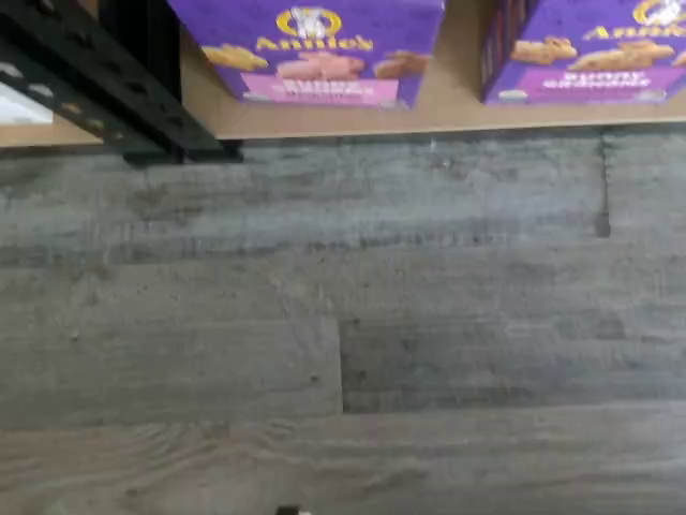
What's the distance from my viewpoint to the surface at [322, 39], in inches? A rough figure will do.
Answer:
14
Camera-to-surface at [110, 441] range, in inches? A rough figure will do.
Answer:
23
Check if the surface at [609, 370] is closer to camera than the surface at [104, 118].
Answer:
no
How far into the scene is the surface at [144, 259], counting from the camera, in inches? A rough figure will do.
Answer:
23
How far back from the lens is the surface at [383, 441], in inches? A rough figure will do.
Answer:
22
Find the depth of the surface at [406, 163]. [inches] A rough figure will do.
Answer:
23
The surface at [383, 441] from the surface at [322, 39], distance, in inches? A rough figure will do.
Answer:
14
